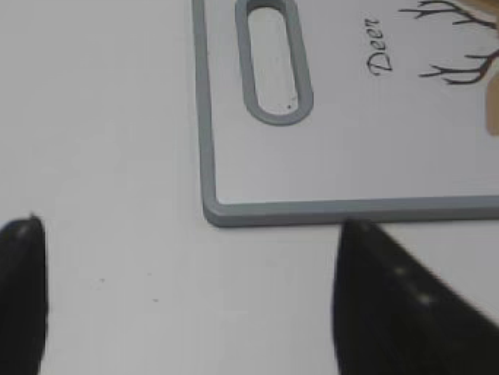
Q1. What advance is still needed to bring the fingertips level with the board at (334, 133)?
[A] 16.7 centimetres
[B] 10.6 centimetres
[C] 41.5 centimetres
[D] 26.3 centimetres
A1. D

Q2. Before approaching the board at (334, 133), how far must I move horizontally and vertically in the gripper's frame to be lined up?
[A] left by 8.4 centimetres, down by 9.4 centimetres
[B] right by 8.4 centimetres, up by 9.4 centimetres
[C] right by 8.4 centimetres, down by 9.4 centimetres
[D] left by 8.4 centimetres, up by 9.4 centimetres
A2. C

